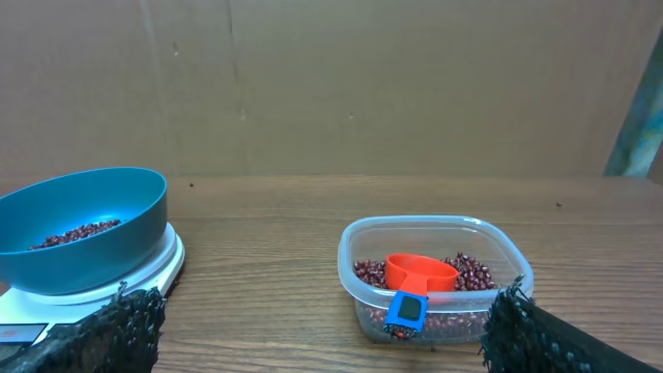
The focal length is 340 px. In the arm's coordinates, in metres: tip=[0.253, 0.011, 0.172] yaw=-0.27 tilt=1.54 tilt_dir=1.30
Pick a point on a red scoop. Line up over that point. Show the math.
Red scoop: at (408, 278)
Where the gripper would land: below the picture
Gap right in the picture ≈ 0.060 m
Gap up in the picture ≈ 0.138 m
Picture right, in the arm's axes = (cos(yaw), sin(yaw)) = (cos(-0.27), sin(-0.27)) = (0.964, -0.267)
Picture up, in the arm's axes = (-sin(yaw), cos(yaw)) = (0.267, 0.964)
Move = gap right · picture right + gap up · picture up = 0.060 · (0.964, -0.267) + 0.138 · (0.267, 0.964) = (0.095, 0.117) m
Target = tip + move = (0.253, 0.011) + (0.095, 0.117) = (0.348, 0.128) m
Length of the move = √(0.095² + 0.117²) = 0.151 m
Lined up to begin with (within 0.02 m)? 0.151 ≥ 0.02, so no
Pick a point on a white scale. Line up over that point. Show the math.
White scale: at (31, 311)
Where the gripper would land: below the picture
Gap right in the picture ≈ -0.279 m
Gap up in the picture ≈ 0.152 m
Picture right, in the arm's axes = (cos(yaw), sin(yaw)) = (cos(-0.27), sin(-0.27)) = (0.964, -0.267)
Picture up, in the arm's axes = (-sin(yaw), cos(yaw)) = (0.267, 0.964)
Move = gap right · picture right + gap up · picture up = -0.279 · (0.964, -0.267) + 0.152 · (0.267, 0.964) = (-0.228, 0.221) m
Target = tip + move = (0.253, 0.011) + (-0.228, 0.221) = (0.025, 0.232) m
Length of the move = √((-0.228)² + 0.221²) = 0.318 m
Lined up to begin with (within 0.02 m)? 0.318 ≥ 0.02, so no
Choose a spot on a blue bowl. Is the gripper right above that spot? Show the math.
Blue bowl: at (102, 195)
Where the gripper would land: below the picture
Gap right in the picture ≈ -0.279 m
Gap up in the picture ≈ 0.284 m
Picture right, in the arm's axes = (cos(yaw), sin(yaw)) = (cos(-0.27), sin(-0.27)) = (0.964, -0.267)
Picture up, in the arm's axes = (-sin(yaw), cos(yaw)) = (0.267, 0.964)
Move = gap right · picture right + gap up · picture up = -0.279 · (0.964, -0.267) + 0.284 · (0.267, 0.964) = (-0.193, 0.348) m
Target = tip + move = (0.253, 0.011) + (-0.193, 0.348) = (0.060, 0.359) m
Length of the move = √((-0.193)² + 0.348²) = 0.398 m
Lined up (within 0.02 m)? 0.398 ≥ 0.02, so no
